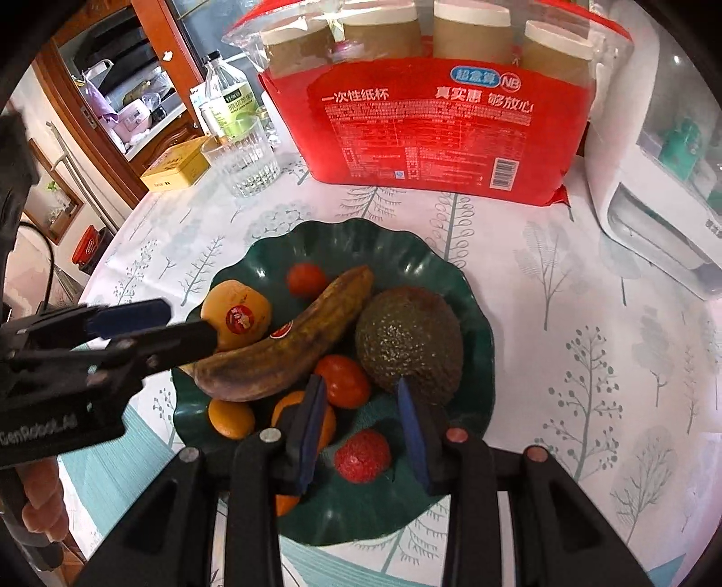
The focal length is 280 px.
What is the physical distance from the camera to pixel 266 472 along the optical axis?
0.063m

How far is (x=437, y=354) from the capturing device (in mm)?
135

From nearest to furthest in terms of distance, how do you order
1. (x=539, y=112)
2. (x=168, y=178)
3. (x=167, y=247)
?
(x=539, y=112) → (x=167, y=247) → (x=168, y=178)

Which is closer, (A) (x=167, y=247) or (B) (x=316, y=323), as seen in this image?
(B) (x=316, y=323)

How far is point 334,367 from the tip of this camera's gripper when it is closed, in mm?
33

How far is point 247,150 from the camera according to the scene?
27.1cm

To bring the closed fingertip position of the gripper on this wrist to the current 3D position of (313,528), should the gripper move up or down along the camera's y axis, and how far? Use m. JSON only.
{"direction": "down", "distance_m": 0.097}

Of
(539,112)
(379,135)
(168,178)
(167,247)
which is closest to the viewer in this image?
(539,112)

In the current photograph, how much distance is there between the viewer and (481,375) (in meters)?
0.153

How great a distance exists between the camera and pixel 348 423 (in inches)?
6.71

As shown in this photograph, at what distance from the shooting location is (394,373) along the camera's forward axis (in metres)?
0.137

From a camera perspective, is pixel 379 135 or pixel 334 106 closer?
pixel 334 106

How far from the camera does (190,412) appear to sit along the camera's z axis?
0.578 feet

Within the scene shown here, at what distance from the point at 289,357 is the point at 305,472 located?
0.310 feet

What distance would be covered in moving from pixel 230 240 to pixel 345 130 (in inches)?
6.89

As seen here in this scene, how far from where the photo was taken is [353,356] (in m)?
0.184

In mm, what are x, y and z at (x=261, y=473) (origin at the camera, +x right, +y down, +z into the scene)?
(-27, 44, 61)

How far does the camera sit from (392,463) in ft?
0.498

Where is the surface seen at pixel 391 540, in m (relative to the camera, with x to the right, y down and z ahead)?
(0.019, 0.151, 0.135)

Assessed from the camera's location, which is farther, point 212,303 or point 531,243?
point 531,243

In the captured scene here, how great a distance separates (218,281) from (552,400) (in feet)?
0.939

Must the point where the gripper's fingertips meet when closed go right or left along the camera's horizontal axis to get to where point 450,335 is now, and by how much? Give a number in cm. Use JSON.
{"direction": "right", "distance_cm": 4.5}

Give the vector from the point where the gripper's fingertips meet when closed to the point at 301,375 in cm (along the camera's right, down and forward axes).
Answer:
(-3.9, 0.4, 3.6)

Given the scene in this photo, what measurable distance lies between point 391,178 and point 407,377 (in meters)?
0.215

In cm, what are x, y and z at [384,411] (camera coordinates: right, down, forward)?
(1.4, 6.5, 16.9)

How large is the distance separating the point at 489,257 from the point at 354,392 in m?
0.157

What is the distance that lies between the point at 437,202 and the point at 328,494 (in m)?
0.267
